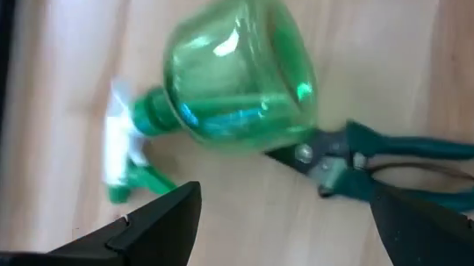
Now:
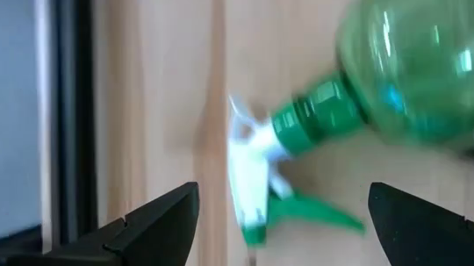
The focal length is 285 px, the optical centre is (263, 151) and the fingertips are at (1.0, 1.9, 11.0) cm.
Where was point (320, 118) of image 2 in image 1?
[157, 113]
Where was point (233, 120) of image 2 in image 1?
[112, 101]
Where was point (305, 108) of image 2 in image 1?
[152, 104]
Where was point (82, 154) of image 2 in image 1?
out of view
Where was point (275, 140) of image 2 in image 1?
[132, 122]
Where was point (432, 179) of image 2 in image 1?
[264, 181]
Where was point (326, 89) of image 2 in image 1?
[160, 95]
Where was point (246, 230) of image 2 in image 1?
[110, 188]
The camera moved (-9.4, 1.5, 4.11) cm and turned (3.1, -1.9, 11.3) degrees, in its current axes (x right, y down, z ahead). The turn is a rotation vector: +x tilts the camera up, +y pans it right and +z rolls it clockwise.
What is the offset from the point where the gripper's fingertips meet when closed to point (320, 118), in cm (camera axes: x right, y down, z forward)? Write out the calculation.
In image 1: (157, 113)
Lens distortion: small
With the camera's turn undone = (157, 113) rotated by (-3.1, 1.9, -11.3) degrees = (164, 149)
Disparity in x = 164 - 320 = -156 px
Pixels from centre = 164 - 263 = -99 px
Depth = (focal length * move right - pixels from centre * move ahead) / disparity = (285 * (-9.4) - (-99) * 4.11) / (-156) = (-2679 - (-406.89)) / (-156) = -2272.11 / (-156) = 14.6 cm
Right of the camera = (x - centre x) * depth / focal length = (320 - 263) * 14.6 / 285 = 2.9 cm
Down from the camera = (y - centre y) * depth / focal length = (118 - 151) * 14.6 / 285 = -1.7 cm
From the fingertips = (right, down, depth) - fingertips = (2.9, -1.7, 14.6) - (1.0, 1.9, 11.0) = (1.9, -3.6, 3.6) cm
Between the fingers? no
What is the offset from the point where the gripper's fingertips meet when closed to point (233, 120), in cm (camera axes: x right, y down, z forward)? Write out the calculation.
In image 1: (112, 101)
Lens distortion: small
With the camera's turn undone = (112, 101) rotated by (-3.1, 1.9, -11.3) degrees = (119, 146)
Disparity in x = 119 - 233 = -114 px
Pixels from centre = 119 - 263 = -144 px
Depth = (focal length * move right - pixels from centre * move ahead) / disparity = (285 * (-9.4) - (-144) * 4.11) / (-114) = (-2679 - (-591.84)) / (-114) = -2087.16 / (-114) = 18.3 cm
Right of the camera = (x - centre x) * depth / focal length = (233 - 263) * 18.3 / 285 = -1.9 cm
Down from the camera = (y - centre y) * depth / focal length = (120 - 151) * 18.3 / 285 = -2.0 cm
From the fingertips = (right, down, depth) - fingertips = (-1.9, -2.0, 18.3) - (1.0, 1.9, 11.0) = (-2.9, -3.9, 7.3) cm
Between the fingers? no
